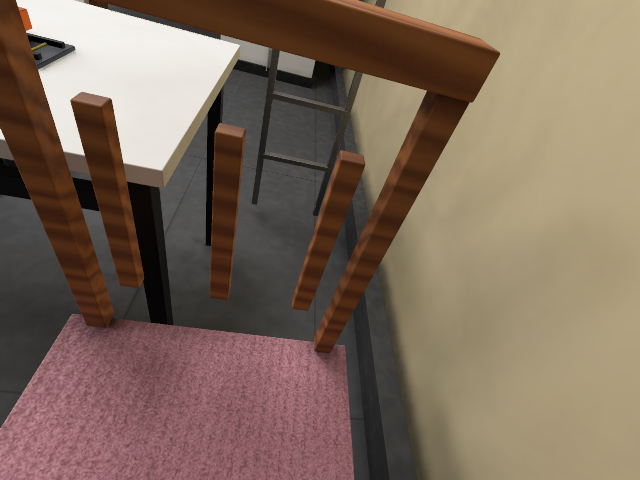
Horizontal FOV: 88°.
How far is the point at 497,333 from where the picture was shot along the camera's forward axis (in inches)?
25.65

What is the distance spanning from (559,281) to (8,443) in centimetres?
80.3

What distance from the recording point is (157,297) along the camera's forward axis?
672 mm

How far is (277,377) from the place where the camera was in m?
0.54

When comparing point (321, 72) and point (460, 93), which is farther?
point (321, 72)

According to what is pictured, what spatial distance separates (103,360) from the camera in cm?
49.2

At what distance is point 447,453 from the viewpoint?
736 mm

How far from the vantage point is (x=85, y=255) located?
0.42 m

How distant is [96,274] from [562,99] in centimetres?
82.0

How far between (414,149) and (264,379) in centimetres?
41.9

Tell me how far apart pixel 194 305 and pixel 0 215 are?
30.55 inches

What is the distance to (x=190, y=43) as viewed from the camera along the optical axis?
793 mm

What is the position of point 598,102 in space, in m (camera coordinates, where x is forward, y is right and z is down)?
(0.525, 0.444, -0.219)

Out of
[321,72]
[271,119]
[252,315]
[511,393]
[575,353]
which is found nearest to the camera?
[575,353]

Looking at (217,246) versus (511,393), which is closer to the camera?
(217,246)

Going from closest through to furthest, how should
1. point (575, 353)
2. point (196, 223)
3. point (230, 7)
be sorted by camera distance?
point (230, 7), point (575, 353), point (196, 223)

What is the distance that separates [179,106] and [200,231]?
844mm

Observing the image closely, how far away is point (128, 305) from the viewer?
1.05 metres

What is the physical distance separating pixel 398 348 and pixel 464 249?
421mm

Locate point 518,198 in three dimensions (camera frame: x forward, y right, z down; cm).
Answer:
(65.8, 39.6, -8.3)

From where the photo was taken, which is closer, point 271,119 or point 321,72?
point 271,119

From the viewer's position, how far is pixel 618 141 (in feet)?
1.59

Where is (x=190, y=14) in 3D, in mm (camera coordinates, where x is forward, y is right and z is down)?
(234, -92, -160)
